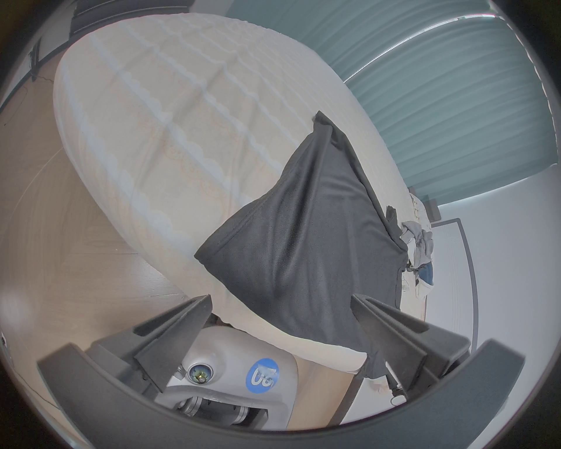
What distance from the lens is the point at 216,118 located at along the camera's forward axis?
0.16m

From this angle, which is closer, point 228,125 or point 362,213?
point 228,125

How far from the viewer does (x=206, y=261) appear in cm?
12.4

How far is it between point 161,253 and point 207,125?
15.0 centimetres

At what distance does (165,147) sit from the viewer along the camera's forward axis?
0.391 ft

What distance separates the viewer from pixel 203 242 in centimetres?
12.9

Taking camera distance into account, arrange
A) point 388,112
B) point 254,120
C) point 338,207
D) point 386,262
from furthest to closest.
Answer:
point 388,112
point 386,262
point 338,207
point 254,120

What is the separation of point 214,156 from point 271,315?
18.5cm

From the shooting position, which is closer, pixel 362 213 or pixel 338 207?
pixel 338 207

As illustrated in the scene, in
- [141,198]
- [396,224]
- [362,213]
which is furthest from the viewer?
[396,224]

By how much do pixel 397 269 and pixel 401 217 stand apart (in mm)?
339

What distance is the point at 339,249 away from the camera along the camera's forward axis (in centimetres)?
23.3

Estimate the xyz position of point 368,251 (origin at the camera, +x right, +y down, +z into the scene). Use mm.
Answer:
(194, 60, 302)

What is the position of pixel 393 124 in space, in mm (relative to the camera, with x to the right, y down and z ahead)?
(1064, -938, 1054)

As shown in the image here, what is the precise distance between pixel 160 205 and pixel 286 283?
0.490 ft

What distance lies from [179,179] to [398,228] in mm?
660

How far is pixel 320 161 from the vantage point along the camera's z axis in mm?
250

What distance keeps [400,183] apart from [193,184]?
126.5 cm

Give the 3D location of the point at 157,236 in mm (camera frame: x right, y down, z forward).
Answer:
(-109, 11, 113)

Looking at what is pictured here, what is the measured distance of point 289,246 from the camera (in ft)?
0.57

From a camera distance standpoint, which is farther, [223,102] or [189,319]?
[223,102]

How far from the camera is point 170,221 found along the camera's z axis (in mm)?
117

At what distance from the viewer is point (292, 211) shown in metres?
0.18
